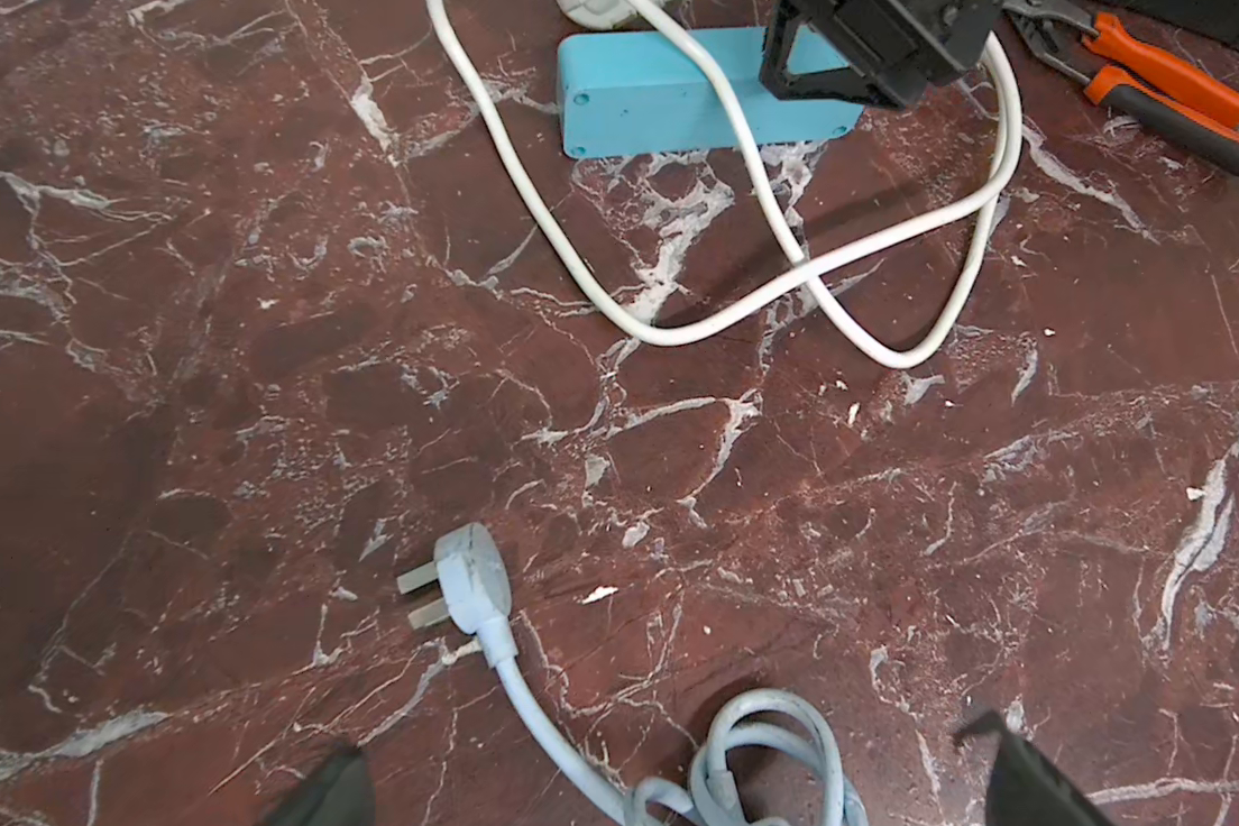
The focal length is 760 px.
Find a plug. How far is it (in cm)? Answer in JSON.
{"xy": [468, 568], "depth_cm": 28.5}
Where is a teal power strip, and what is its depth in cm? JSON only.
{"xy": [640, 106], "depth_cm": 36.2}
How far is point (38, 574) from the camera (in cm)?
28.3
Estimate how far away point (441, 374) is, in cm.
33.7
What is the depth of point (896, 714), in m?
0.318
